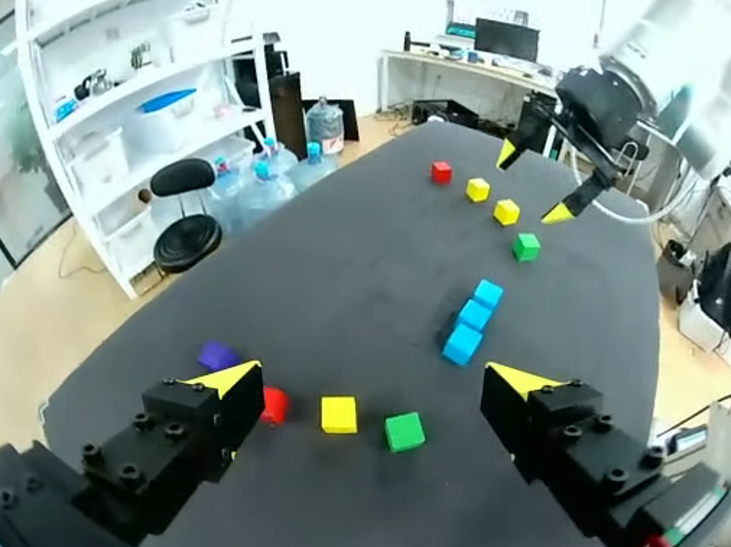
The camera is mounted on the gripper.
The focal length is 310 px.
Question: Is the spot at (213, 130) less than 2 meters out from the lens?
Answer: Yes.

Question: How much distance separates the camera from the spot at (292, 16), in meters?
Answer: 1.61

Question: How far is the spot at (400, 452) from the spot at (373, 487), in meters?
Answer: 0.04

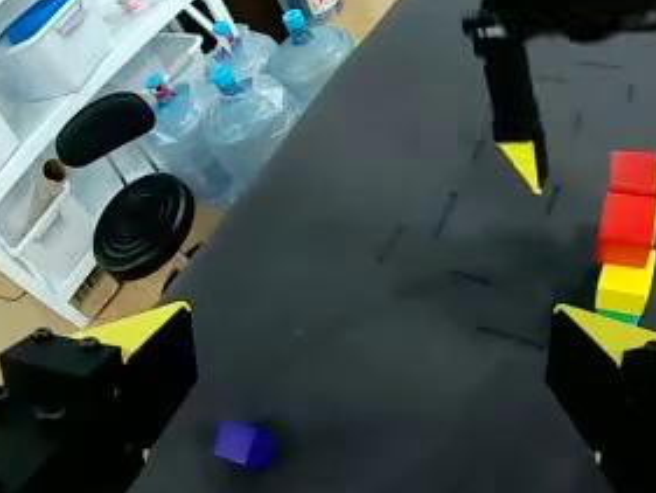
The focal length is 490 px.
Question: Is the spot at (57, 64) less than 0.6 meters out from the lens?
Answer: No.

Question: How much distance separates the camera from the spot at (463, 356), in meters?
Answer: 0.34

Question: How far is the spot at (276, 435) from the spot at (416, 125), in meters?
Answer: 0.32

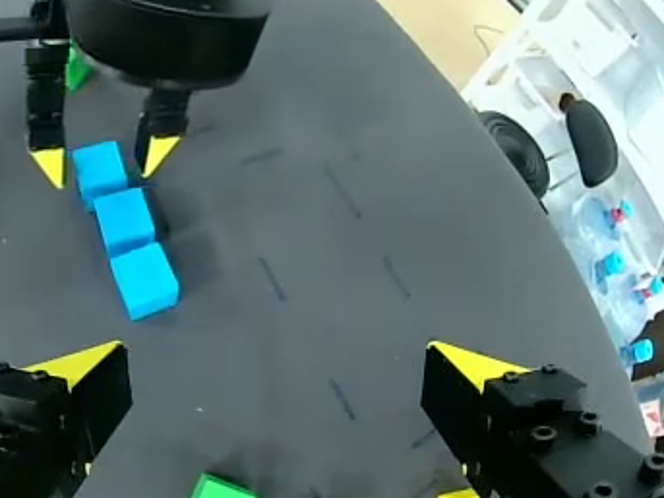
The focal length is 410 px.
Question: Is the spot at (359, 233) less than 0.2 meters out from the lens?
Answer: No.

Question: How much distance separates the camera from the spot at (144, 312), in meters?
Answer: 0.21

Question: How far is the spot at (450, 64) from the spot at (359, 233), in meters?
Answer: 1.85

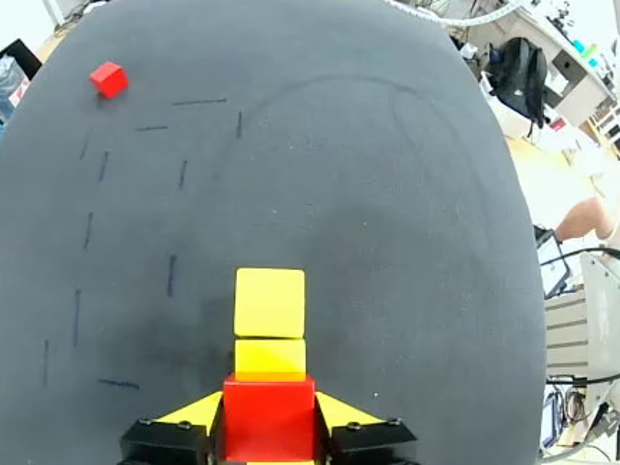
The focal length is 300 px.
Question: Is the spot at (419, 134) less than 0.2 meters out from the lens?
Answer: No.

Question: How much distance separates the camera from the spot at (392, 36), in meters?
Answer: 0.40

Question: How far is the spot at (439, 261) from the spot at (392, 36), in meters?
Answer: 0.37

